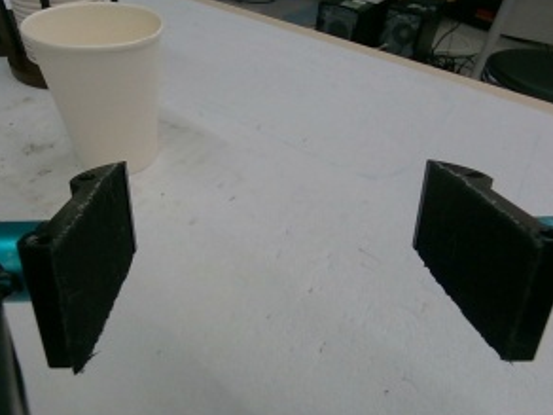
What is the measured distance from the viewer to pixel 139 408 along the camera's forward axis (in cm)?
16.2

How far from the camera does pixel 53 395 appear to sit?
0.161 meters

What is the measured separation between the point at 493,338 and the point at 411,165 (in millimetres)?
235

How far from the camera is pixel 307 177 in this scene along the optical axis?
28.5cm

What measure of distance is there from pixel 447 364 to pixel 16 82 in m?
0.388

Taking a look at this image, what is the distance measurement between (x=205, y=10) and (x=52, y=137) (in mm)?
315

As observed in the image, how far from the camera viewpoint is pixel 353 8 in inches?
60.54

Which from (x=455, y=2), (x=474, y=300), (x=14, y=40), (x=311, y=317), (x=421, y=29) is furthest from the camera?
(x=455, y=2)

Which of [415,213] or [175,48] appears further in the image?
[175,48]

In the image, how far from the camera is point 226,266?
220 millimetres

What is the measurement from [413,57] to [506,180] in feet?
5.291

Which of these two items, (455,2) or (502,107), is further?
(455,2)

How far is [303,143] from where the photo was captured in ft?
1.036

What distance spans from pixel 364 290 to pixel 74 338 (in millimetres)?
167

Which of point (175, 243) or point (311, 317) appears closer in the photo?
point (311, 317)

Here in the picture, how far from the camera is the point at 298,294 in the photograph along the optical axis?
212 millimetres

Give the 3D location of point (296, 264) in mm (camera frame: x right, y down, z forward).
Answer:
(10, 31, 227)

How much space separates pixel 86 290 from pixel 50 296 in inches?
0.43

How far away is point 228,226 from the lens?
9.55 inches

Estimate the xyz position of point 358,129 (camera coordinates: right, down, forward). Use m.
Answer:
(0.065, -0.062, 0.337)

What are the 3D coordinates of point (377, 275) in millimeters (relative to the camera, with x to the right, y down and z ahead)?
(54, 37, 228)

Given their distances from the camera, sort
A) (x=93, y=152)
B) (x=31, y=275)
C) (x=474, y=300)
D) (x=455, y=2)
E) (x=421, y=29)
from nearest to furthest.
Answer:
(x=31, y=275), (x=474, y=300), (x=93, y=152), (x=421, y=29), (x=455, y=2)

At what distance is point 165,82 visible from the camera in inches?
14.51
